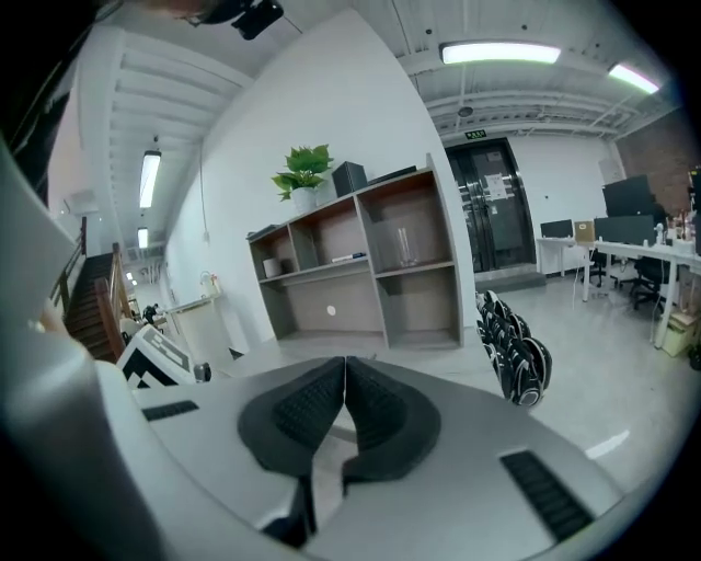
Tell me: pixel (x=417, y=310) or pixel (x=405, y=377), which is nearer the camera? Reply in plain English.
The nearer to the camera, of pixel (x=417, y=310) and pixel (x=405, y=377), is pixel (x=405, y=377).
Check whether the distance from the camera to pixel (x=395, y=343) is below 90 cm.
Yes.
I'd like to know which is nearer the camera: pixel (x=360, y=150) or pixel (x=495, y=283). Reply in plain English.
Weighing pixel (x=360, y=150) against pixel (x=495, y=283) for camera distance, the nearer is pixel (x=360, y=150).
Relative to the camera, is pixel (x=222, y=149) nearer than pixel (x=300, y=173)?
No.
